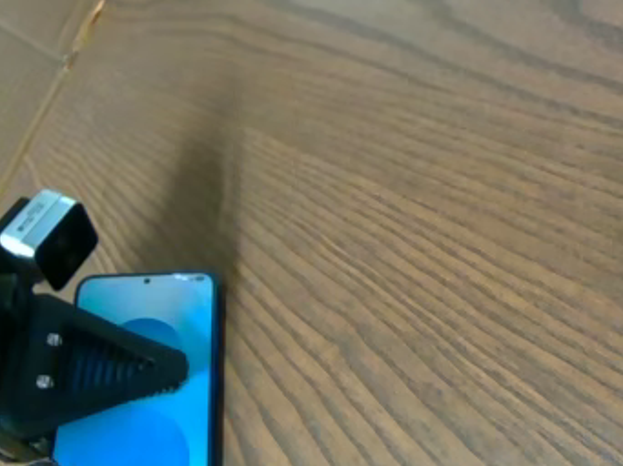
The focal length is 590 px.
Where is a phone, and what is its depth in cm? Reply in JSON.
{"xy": [141, 450], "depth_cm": 28.3}
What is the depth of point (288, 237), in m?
0.302
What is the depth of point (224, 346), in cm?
30.7
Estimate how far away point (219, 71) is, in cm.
42.1
